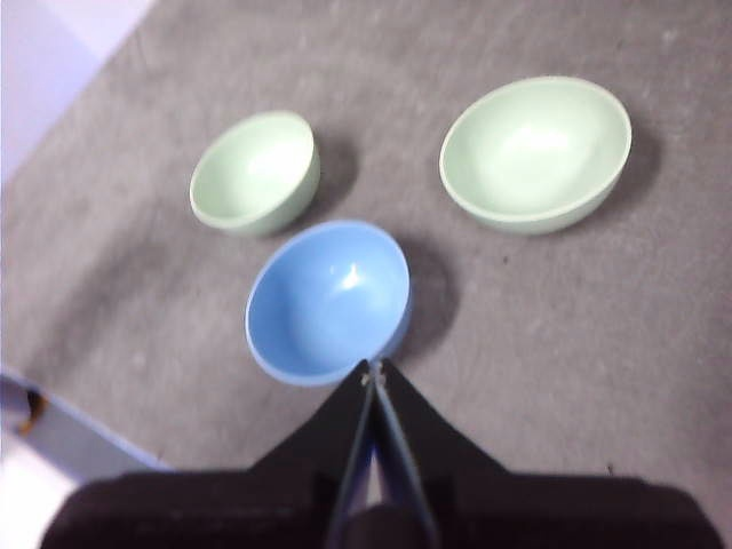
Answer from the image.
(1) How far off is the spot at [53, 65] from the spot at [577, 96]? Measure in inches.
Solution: roughly 32.1in
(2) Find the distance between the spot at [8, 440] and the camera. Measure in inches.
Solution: About 20.5in from the camera.
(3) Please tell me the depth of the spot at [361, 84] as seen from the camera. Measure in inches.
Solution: About 22.9in.
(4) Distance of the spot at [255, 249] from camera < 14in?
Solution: No.
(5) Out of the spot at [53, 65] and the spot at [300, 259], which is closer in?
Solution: The spot at [300, 259].
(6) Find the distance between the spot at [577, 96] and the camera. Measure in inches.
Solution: Roughly 15.8in.
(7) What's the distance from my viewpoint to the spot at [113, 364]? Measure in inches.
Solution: It's about 20.2in away.
